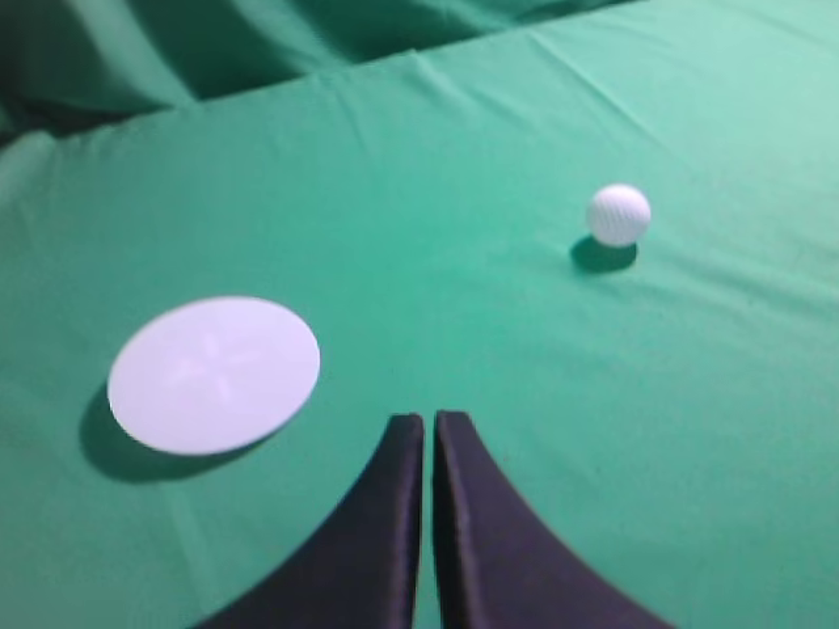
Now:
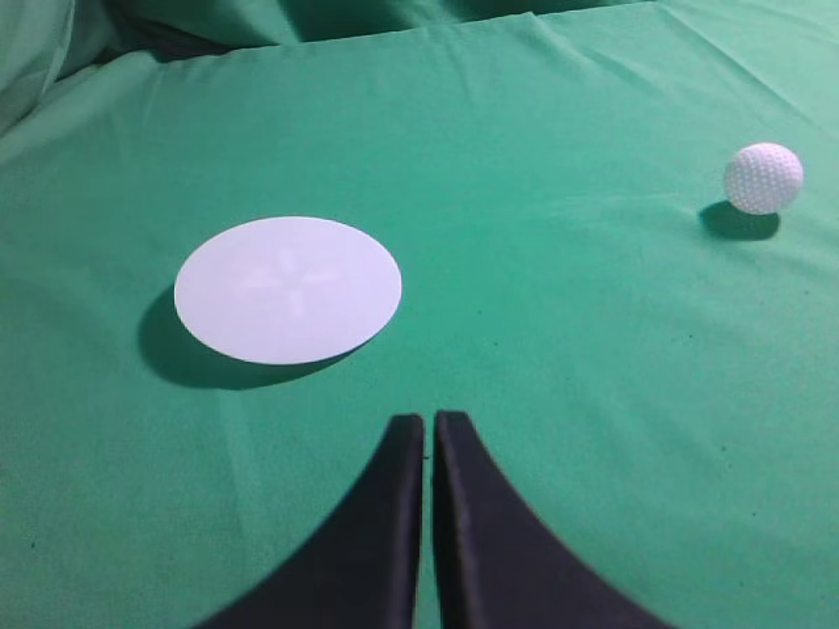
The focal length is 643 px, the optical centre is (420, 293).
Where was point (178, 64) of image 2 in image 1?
[77, 141]
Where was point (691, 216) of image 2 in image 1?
[563, 253]
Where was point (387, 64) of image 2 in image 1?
[283, 120]
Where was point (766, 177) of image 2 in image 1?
[617, 216]
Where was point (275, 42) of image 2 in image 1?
[170, 104]
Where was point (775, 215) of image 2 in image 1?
[633, 244]
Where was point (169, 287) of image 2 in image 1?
[103, 387]
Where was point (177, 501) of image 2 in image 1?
[141, 594]
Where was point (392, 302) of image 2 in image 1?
[312, 372]
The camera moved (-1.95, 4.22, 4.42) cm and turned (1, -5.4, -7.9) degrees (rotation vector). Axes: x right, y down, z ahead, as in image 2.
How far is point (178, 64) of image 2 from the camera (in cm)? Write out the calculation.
Match in image 1: (77, 141)
Lens distortion: small
Without the rotation = (77, 141) rotated by (-1, 5.4, 7.9) degrees = (174, 119)
Parallax in y = 119 - 64 = 55 px
Pixels from centre = 119 - 293 = -174 px
Depth = (focal length * move down - pixels from centre * move ahead) / parallax = (643 * 4.22 - (-174) * 4.42) / 55 = (2713.46 - (-769.08)) / 55 = 3482.54 / 55 = 63.3 cm
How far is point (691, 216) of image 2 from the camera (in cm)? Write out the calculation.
Match in image 1: (563, 253)
Lens distortion: small
Without the rotation = (563, 253) rotated by (-1, 5.4, 7.9) degrees = (631, 288)
Parallax in y = 288 - 216 = 72 px
Pixels from centre = 288 - 293 = -5 px
Depth = (focal length * move down - pixels from centre * move ahead) / parallax = (643 * 4.22 - (-5) * 4.42) / 72 = (2713.46 - (-22.1)) / 72 = 2735.56 / 72 = 38.0 cm
